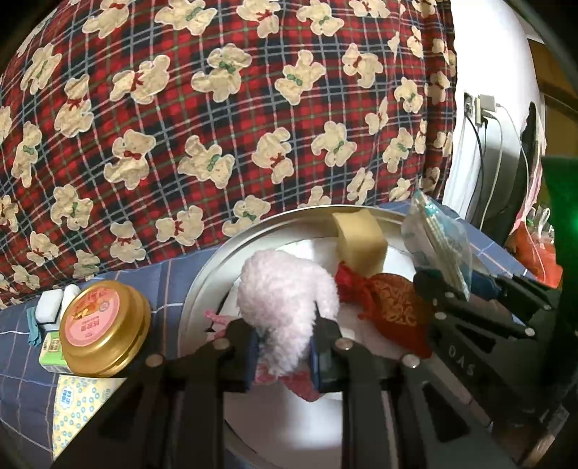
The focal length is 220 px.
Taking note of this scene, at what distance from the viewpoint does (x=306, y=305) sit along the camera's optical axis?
10.1cm

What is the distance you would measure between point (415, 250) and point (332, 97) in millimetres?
251

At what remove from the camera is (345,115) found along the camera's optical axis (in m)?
0.28

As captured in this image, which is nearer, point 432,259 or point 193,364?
point 193,364

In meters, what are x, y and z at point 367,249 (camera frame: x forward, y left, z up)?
(0.204, -0.083, -0.003)

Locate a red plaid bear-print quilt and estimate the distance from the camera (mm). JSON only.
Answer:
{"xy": [216, 119], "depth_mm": 228}

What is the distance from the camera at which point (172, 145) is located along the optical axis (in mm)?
220

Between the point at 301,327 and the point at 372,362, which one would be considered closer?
the point at 372,362

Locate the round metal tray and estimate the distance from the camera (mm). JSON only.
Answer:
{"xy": [213, 266], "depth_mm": 185}

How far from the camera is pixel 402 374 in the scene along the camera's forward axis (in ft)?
0.19

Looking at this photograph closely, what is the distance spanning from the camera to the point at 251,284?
10.5 cm

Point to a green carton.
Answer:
(54, 355)

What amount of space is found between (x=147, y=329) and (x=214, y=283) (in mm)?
79

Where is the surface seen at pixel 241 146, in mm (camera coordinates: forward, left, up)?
(263, 53, 130)

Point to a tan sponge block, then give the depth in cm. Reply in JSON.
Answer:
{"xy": [359, 240], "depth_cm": 21.0}

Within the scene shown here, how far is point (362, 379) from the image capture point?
0.06m

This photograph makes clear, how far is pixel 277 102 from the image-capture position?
9.65 inches

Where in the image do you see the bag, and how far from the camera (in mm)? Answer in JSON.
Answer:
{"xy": [436, 242], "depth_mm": 119}

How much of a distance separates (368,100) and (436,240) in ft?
0.89

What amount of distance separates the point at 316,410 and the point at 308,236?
20.0cm

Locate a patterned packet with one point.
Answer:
(77,407)

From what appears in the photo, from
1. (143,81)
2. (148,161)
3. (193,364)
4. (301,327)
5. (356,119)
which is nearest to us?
(193,364)

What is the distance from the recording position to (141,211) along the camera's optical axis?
9.74 inches
